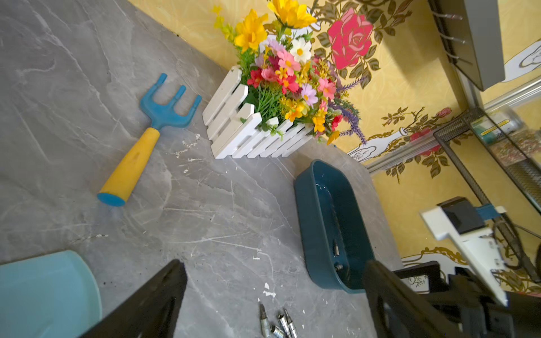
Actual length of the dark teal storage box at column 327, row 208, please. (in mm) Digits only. 242
